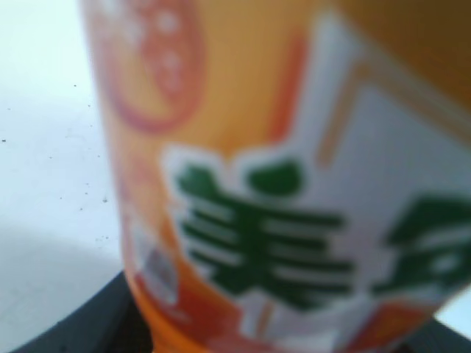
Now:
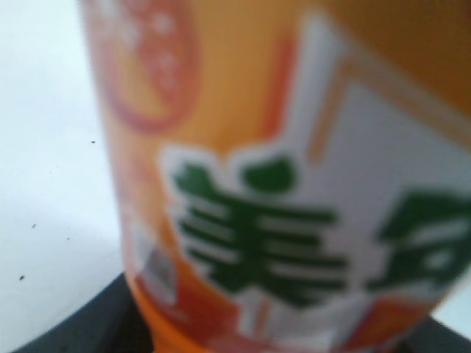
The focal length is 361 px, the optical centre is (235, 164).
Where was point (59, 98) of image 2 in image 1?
out of view
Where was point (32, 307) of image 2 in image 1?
out of view
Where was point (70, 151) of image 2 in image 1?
out of view
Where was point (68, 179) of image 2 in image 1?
out of view
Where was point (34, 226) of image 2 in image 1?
out of view
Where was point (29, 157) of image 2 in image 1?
out of view
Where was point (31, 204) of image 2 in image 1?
out of view
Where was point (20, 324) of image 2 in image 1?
out of view
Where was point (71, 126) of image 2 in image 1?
out of view
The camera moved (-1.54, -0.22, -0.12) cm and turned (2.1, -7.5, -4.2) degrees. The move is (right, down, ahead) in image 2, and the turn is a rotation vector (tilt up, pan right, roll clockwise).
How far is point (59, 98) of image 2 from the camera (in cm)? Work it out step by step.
Match in image 1: out of view, so can't triangulate
Depth: about 27.3 cm
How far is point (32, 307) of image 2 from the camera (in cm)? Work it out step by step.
Match in image 1: out of view, so can't triangulate
Depth: about 16.6 cm
